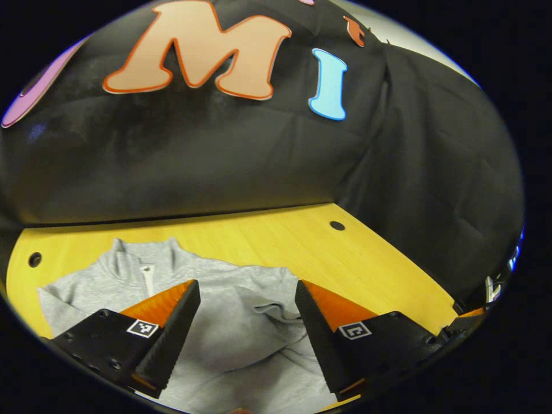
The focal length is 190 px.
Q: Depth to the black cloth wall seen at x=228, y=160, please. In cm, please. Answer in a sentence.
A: The depth is 38.0 centimeters.
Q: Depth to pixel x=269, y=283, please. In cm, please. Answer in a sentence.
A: The depth is 28.6 centimeters.
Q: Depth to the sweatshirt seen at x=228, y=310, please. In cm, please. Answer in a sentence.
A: The depth is 22.0 centimeters.
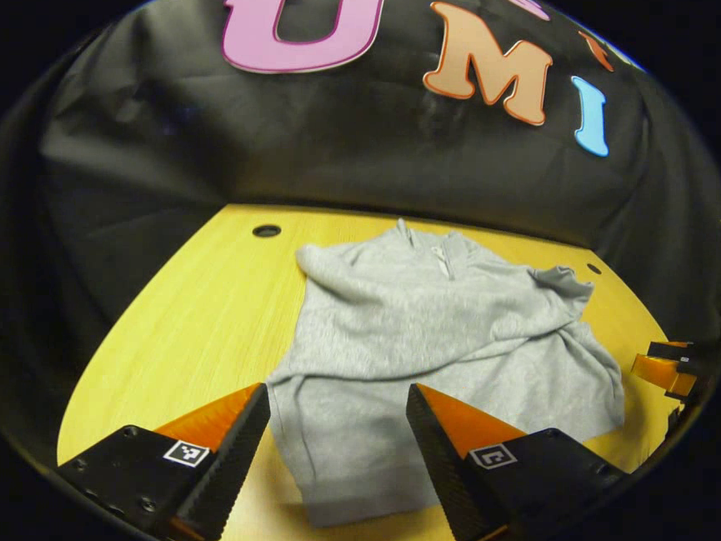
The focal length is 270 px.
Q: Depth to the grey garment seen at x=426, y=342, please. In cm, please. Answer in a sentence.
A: The depth is 23.5 centimeters.
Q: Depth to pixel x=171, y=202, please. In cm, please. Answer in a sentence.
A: The depth is 46.2 centimeters.
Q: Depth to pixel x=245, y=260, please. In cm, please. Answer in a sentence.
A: The depth is 37.4 centimeters.
